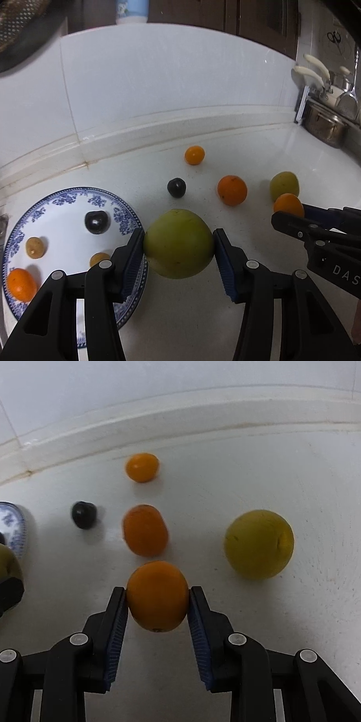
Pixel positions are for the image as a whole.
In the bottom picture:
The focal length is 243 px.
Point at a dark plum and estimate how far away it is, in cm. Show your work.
Pixel: (83, 514)
Edges: (84, 501), (84, 529)
Apparent size = 529 − 501 = 28 px
Real size ≈ 2.7 cm
Distance from the camera = focal length × real size ÷ apparent size = 243 × 2.7 ÷ 28 = 23.4 cm
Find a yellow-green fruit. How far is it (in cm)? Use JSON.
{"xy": [259, 544], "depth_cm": 13.7}
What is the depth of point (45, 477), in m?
0.326
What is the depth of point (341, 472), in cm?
22.9
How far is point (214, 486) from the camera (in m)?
0.245
